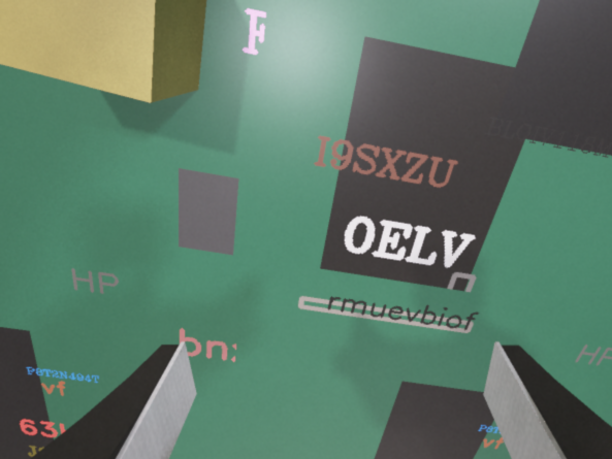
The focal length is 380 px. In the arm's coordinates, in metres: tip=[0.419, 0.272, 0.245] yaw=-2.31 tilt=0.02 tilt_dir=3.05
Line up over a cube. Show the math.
Cube: at (107, 43)
Going straight down, the gripper lands at: (333, 163)
Gap right in the image ≈ -0.086 m
Gap up in the image ≈ 0.063 m
Image right, in the arm's axes = (cos(yaw), sin(yaw)) = (cos(-2.31), sin(-2.31)) = (-0.674, -0.739)
Image up, in the arm's axes = (-sin(yaw), cos(yaw)) = (0.739, -0.674)
Move = gap right × image right + gap up × image up = -0.086 × (-0.674, -0.739) + 0.063 × (0.739, -0.674) = (0.105, 0.021) m
Target = tip + move = (0.419, 0.272) + (0.105, 0.021) = (0.524, 0.293) m
Distance to move = √(0.105² + 0.021²) = 0.107 m
Lined up already (within 0.02 m)? 0.107 ≥ 0.02, so no
